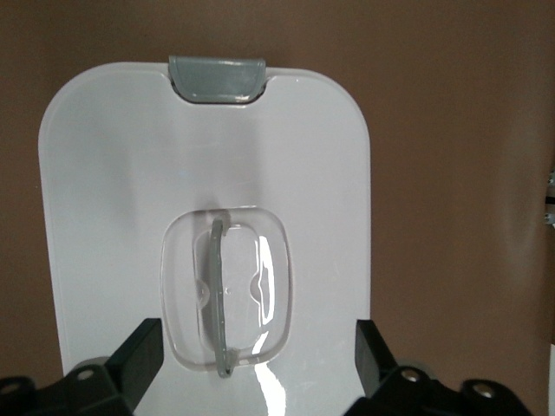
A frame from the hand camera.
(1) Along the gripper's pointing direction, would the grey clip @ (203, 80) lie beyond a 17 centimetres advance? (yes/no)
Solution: No
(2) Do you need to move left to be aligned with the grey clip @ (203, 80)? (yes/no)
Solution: Yes
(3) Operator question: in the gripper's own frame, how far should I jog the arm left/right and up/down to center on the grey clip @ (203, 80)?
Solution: Left by 4.1 centimetres, then up by 14.4 centimetres
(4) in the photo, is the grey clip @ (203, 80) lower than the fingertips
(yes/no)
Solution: No
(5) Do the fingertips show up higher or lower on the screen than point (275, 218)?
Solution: Lower
